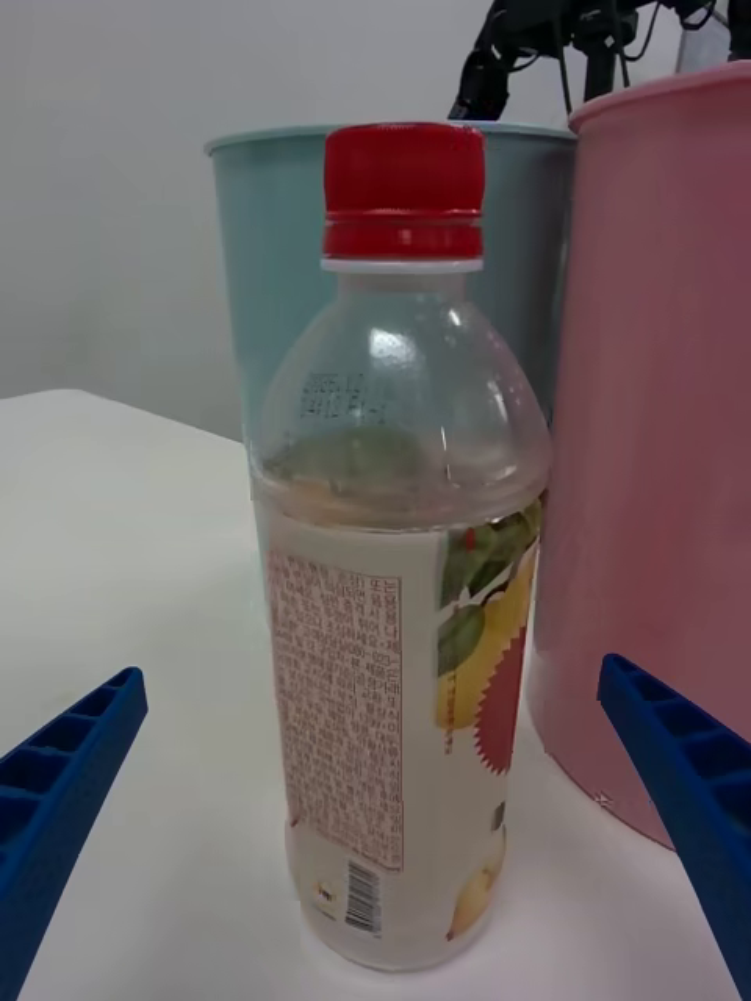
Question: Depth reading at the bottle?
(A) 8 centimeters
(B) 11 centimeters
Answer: (B) 11 centimeters

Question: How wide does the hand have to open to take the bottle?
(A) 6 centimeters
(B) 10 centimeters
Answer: (A) 6 centimeters

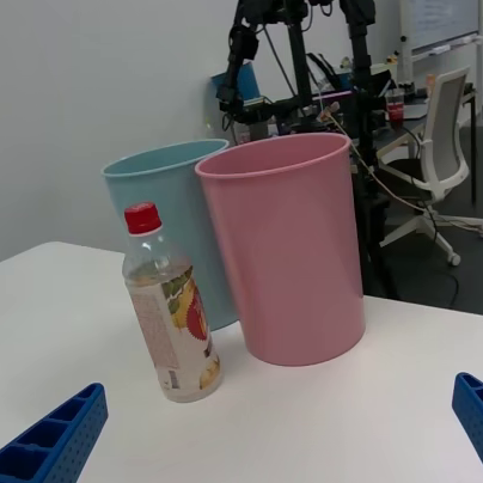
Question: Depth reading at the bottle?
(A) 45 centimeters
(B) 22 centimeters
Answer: (A) 45 centimeters

